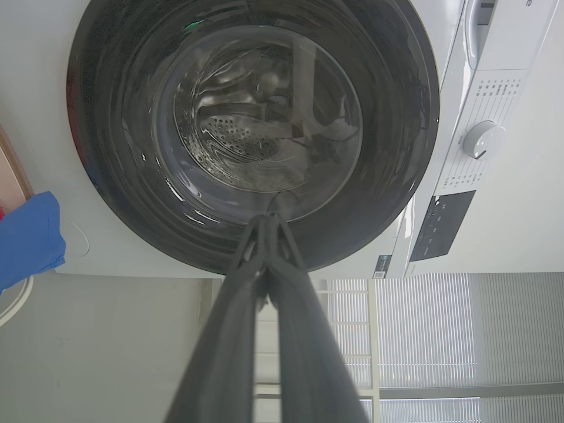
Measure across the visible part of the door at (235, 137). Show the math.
Real size ≈ 47.8 cm
Edges: (73, 137), (434, 137)
Size in the image = 434 - 73 = 361 px
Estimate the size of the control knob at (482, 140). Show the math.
Real size ≈ 5.6 cm
Edges: (473, 157), (493, 122)
Size in the image = sqrt((493 - 473)^2 + (157 - 122)^2) = 40 px
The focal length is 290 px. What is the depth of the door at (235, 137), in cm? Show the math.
Distance from the camera = focal length * real size / size in the image = 290 * 47.8 / 361 = 38.4 cm
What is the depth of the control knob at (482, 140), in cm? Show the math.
Distance from the camera = focal length * real size / size in the image = 290 * 5.6 / 40 = 40.6 cm
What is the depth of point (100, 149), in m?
0.393
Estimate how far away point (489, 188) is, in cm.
49.1
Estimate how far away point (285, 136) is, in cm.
45.2
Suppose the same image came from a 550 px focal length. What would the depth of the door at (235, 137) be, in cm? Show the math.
Distance from the camera = focal length * real size / size in the image = 550 * 47.8 / 361 = 72.8 cm
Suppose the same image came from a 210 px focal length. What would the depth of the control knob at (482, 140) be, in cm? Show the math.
Distance from the camera = focal length * real size / size in the image = 210 * 5.6 / 40 = 29.4 cm
